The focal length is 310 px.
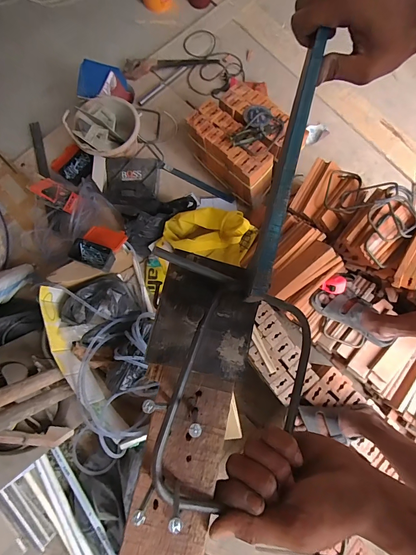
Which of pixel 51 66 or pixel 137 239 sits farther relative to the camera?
pixel 51 66

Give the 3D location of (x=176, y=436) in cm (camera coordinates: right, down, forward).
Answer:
(-2.4, 11.9, 23.9)

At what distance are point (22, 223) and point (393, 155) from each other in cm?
157.1

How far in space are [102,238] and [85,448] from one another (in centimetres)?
71.8

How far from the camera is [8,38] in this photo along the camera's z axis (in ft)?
4.715

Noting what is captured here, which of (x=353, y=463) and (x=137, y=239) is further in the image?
(x=137, y=239)

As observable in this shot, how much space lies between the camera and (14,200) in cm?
127.5

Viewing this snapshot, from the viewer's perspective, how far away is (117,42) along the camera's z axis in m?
1.550

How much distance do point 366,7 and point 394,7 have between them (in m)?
0.022

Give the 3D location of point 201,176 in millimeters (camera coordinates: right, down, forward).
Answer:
(-27, -423, 1312)

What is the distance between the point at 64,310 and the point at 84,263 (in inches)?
6.52

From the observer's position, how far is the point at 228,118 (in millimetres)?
1118

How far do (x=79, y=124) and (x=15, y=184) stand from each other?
0.367 metres

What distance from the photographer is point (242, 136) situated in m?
1.092

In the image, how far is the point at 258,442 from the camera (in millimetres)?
247

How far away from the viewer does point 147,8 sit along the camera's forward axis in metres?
1.480

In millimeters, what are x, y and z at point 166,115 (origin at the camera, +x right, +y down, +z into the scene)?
(-182, -714, 1379)

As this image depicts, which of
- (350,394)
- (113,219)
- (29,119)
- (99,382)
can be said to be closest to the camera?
(350,394)

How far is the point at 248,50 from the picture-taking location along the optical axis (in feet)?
4.746

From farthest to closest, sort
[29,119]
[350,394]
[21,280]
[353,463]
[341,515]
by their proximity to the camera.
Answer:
[29,119], [21,280], [350,394], [353,463], [341,515]

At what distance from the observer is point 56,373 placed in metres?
0.930

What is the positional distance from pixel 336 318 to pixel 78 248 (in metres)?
0.868

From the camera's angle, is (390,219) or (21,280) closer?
(390,219)
